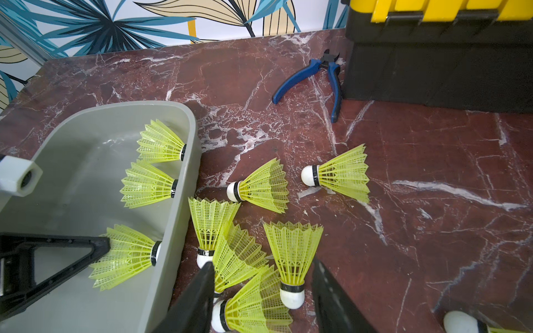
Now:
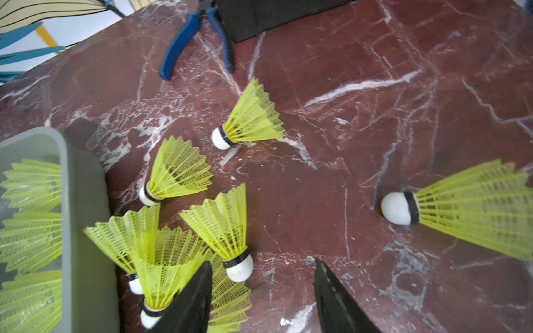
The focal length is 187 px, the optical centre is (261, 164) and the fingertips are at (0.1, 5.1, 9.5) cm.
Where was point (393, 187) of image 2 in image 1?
[461, 304]
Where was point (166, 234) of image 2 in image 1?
[236, 231]
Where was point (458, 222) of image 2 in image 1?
out of view
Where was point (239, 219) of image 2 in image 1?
[309, 256]
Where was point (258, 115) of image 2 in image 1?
[359, 178]
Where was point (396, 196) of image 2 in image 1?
[468, 321]
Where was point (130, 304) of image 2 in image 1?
[185, 271]
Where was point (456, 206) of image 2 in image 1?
out of view
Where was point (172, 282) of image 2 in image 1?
[232, 274]
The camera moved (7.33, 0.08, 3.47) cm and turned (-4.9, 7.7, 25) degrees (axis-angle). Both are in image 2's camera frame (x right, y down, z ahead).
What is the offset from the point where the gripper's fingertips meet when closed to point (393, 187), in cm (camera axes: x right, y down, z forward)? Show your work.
In image 1: (461, 304)
Lens distortion: small
Without the rotation = (461, 304) rotated by (4.9, -7.7, -25) degrees = (437, 190)
Disparity in x = 437 - 393 = 44 px
Pixels from centre = 437 - 261 = 176 px
Depth = (focal length * move right - pixels from centre * move ahead) / disparity = (187 * 7.33 - 176 * 3.47) / 44 = (1370.71 - 610.72) / 44 = 759.99 / 44 = 17.3 cm
Right of the camera = (x - centre x) * depth / focal length = (393 - 261) * 17.3 / 187 = 12.2 cm
Down from the camera = (y - centre y) * depth / focal length = (187 - 164) * 17.3 / 187 = 2.1 cm
Offset = (right, down, depth) - fingertips = (12.2, 2.1, 17.3) - (0.1, 5.1, 9.5) = (12.1, -3.0, 7.8) cm
Between the fingers? no
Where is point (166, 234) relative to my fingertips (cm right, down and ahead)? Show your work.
In image 1: (236, 231)
Lens distortion: small
Without the rotation = (236, 231) rotated by (4.9, -7.7, -25) degrees = (239, 224)
Disparity in x = 239 - 166 = 73 px
Pixels from centre = 239 - 261 = -22 px
Depth = (focal length * move right - pixels from centre * move ahead) / disparity = (187 * 7.33 - (-22) * 3.47) / 73 = (1370.71 - (-76.34)) / 73 = 1447.05 / 73 = 19.8 cm
Right of the camera ~ -10.0 cm
Down from the camera ~ 7.0 cm
Offset = (right, down, depth) - fingertips = (-10.0, 7.0, 19.8) - (0.1, 5.1, 9.5) = (-10.1, 1.9, 10.3) cm
Between the fingers? no
